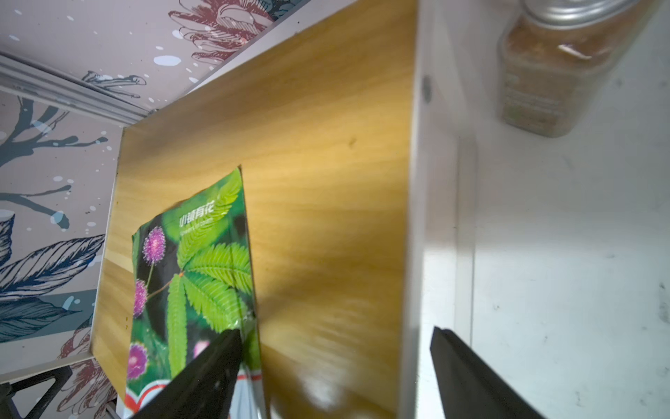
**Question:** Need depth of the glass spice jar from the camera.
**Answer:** 4.3 in

